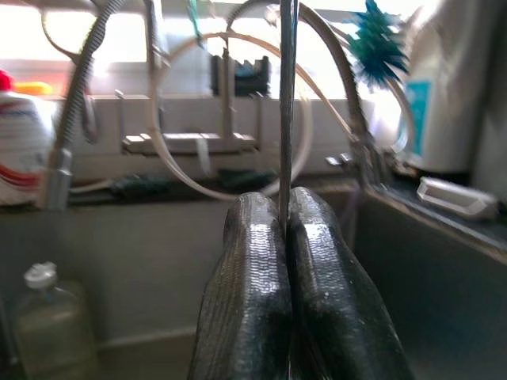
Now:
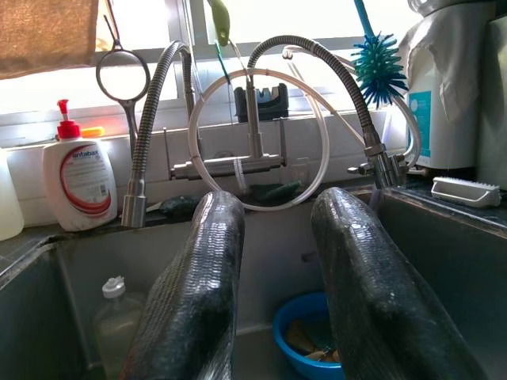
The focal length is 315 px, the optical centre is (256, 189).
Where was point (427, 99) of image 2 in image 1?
[427, 91]
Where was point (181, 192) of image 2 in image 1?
[136, 170]
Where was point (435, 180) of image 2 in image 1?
[425, 183]
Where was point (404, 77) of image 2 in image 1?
[404, 56]
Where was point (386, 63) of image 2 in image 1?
[386, 39]
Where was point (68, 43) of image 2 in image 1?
out of view
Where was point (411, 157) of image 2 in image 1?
[401, 153]
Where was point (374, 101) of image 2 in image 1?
[367, 83]
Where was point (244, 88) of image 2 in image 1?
[221, 56]
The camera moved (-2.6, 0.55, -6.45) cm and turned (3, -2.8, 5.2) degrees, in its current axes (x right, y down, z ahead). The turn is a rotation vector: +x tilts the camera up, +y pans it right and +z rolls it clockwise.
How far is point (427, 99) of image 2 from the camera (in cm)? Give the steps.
In image 1: (427, 91)
Lens distortion: small
With the camera's turn undone = (427, 91) rotated by (-3, 2.8, -5.2) degrees = (435, 91)
Disparity in x = 435 - 427 = 8 px, too small to triangulate
Depth by eye ≈ 48.4 cm
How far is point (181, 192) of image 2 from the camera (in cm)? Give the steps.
In image 1: (136, 170)
Lens distortion: small
With the camera's turn undone = (136, 170) rotated by (-3, 2.8, -5.2) degrees = (153, 197)
Disparity in x = 153 - 181 = -28 px
Pixels from centre = 153 - 256 = -103 px
Depth = (focal length × move right - pixels from centre × move ahead) / disparity = (315 × (-2.6) - (-103) × (-6.45)) / (-28) = (-819 - 664.35) / (-28) = -1483.35 / (-28) = 53.0 cm
